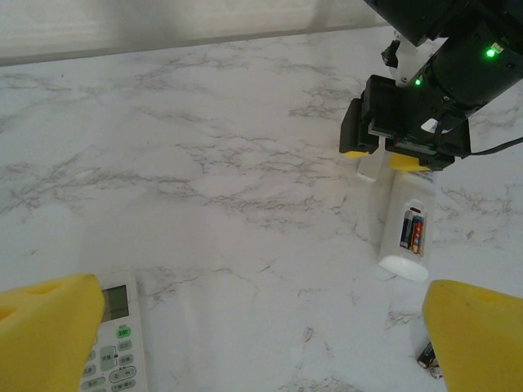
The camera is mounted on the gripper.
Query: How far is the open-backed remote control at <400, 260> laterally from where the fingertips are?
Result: right: 134 mm
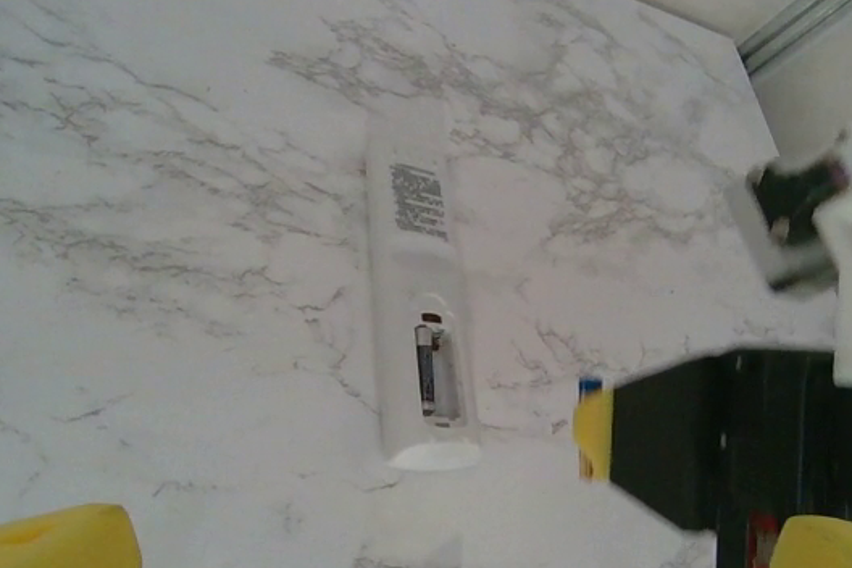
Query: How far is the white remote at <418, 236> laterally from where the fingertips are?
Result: left: 22 mm
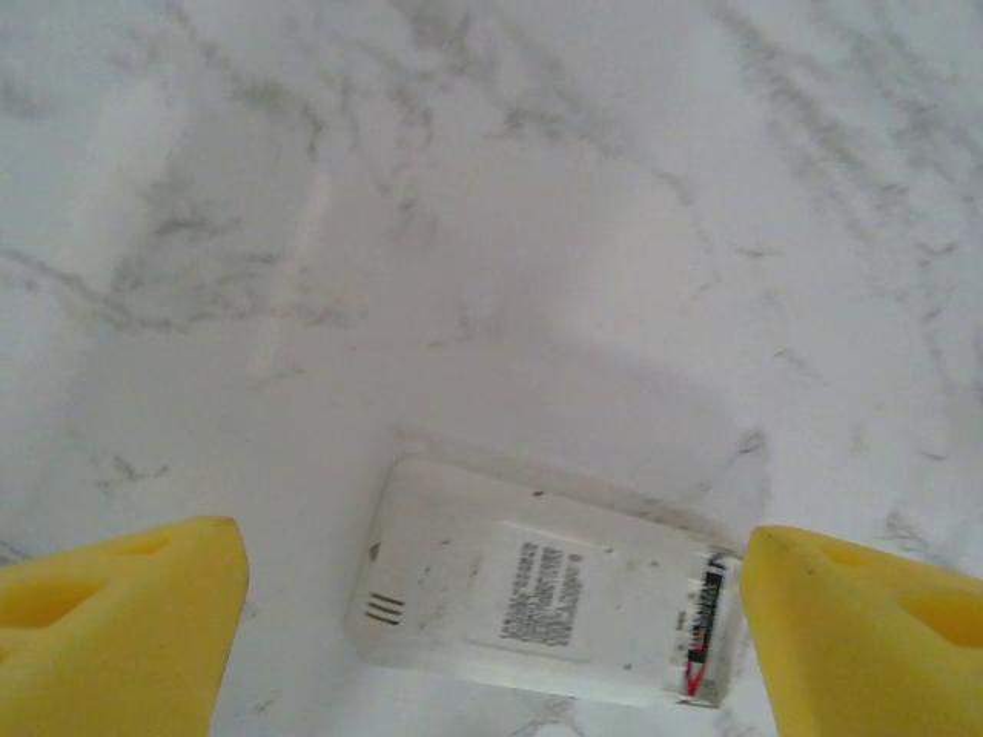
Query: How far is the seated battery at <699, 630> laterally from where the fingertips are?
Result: right: 64 mm
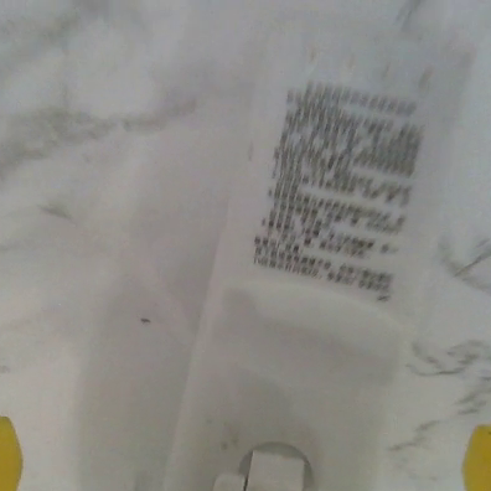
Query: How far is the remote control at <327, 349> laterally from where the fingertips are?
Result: right: 18 mm
